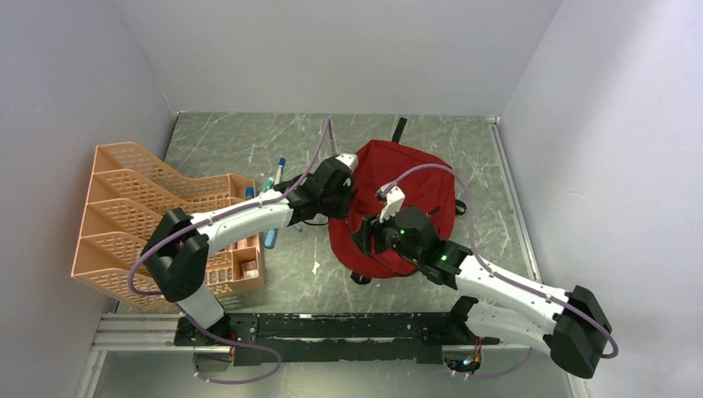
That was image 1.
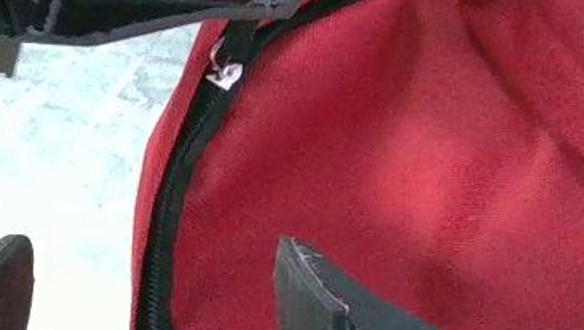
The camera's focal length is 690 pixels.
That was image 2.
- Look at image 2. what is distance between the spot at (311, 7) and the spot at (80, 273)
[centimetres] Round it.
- 15 cm
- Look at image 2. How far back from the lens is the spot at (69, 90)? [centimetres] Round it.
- 32 cm
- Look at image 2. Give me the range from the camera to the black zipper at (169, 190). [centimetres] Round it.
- 21 cm
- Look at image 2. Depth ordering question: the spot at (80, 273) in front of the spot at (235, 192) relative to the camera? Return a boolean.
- false
